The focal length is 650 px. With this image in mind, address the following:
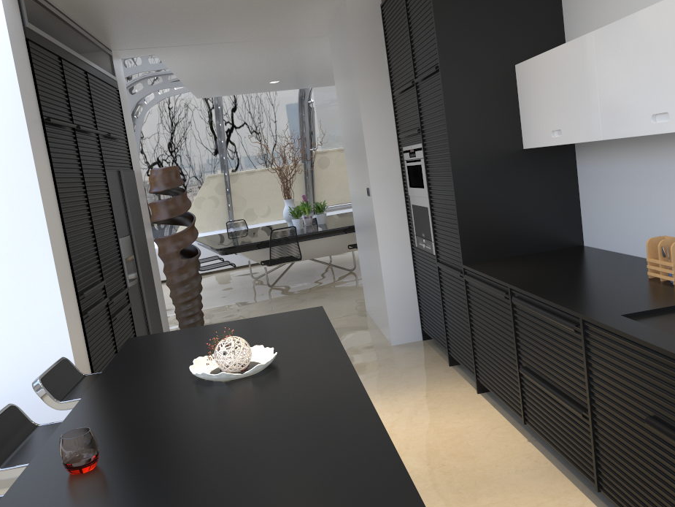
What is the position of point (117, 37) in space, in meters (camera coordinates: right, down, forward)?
(-1.86, -1.83, 5.50)

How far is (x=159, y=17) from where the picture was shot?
504 centimetres

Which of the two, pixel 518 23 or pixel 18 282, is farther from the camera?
pixel 518 23

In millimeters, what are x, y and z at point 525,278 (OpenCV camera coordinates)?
(989, 133, 3399)

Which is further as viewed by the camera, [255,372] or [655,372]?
[255,372]

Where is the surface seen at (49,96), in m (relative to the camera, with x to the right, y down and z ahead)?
(-1.78, -0.97, 4.02)

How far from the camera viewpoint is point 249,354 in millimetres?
2477

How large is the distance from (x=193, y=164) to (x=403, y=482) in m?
10.6

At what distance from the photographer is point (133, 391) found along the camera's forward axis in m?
2.42

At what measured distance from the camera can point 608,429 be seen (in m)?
2.52

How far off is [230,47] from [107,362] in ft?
11.8

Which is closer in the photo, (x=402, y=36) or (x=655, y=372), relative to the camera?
(x=655, y=372)

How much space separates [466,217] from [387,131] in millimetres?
1562

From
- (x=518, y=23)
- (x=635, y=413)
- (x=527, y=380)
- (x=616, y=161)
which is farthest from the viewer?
(x=518, y=23)

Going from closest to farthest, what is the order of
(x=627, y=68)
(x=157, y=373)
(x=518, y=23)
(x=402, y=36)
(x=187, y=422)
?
(x=187, y=422) → (x=157, y=373) → (x=627, y=68) → (x=518, y=23) → (x=402, y=36)

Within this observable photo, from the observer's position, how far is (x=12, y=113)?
358 cm

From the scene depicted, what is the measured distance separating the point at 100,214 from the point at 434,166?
8.00 feet

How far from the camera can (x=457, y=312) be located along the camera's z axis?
4.39 m

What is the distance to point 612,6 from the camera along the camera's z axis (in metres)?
3.44

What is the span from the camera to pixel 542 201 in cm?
409

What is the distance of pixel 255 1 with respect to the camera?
4.98m

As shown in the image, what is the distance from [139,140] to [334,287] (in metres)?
4.56

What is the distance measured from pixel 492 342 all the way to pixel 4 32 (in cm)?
322
